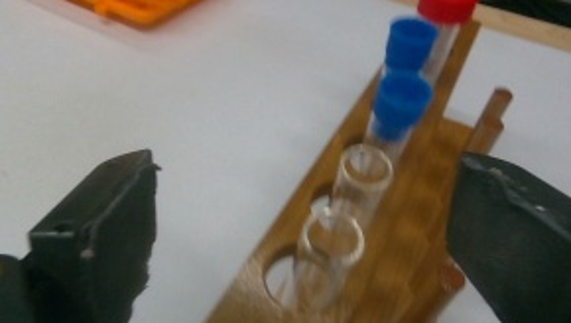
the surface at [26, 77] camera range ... 321 millimeters
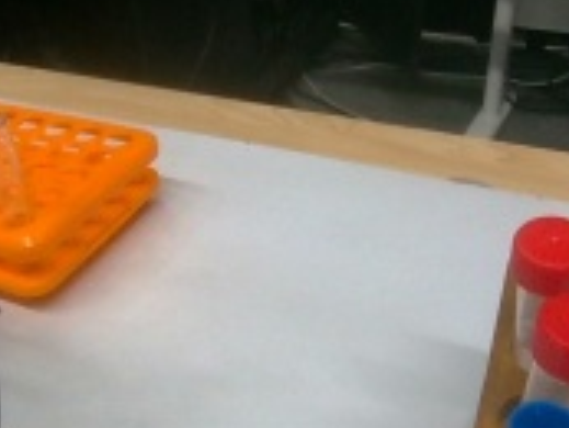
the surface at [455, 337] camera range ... 343 millimeters
